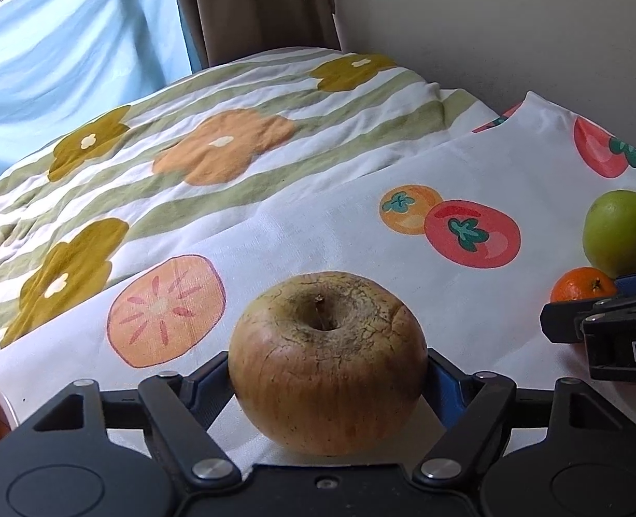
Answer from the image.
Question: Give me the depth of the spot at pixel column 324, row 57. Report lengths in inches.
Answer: 39.3 inches

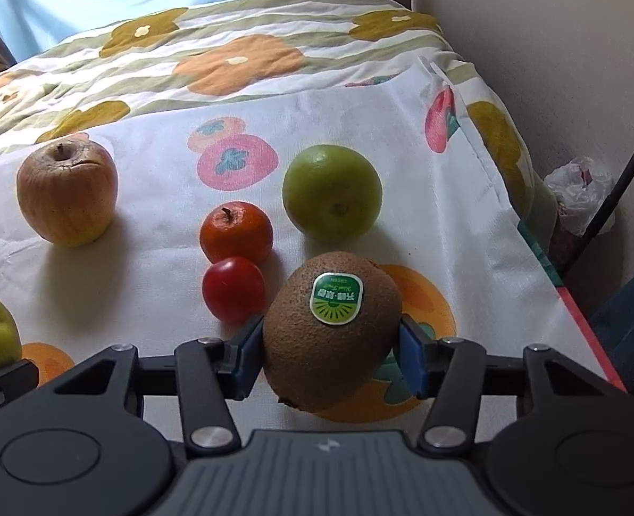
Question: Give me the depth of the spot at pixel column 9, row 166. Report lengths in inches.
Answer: 11.9 inches

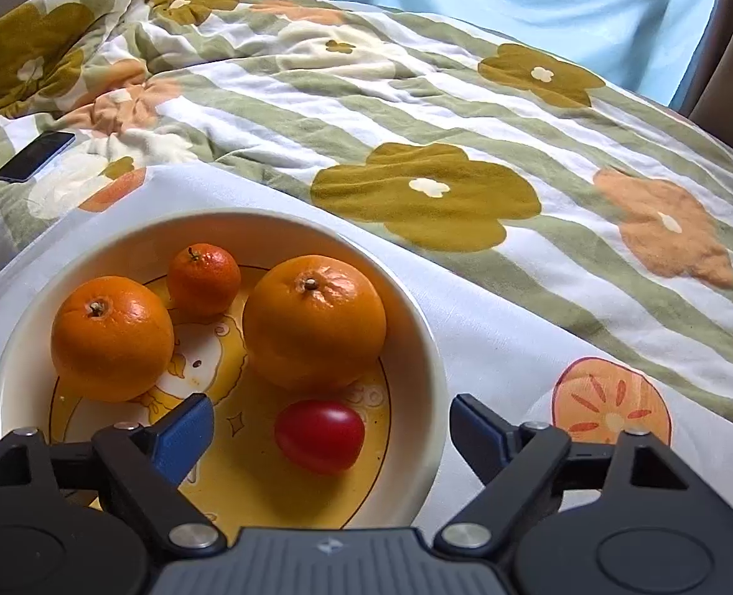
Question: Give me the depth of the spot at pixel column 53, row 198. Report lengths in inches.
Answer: 20.6 inches

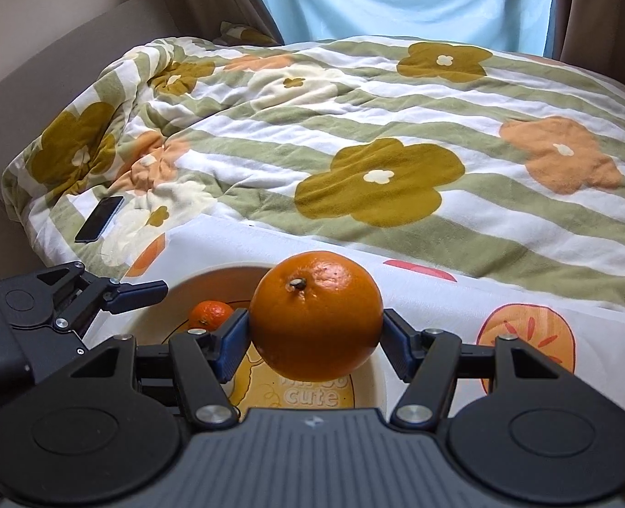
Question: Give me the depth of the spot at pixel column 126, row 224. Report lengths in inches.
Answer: 25.8 inches

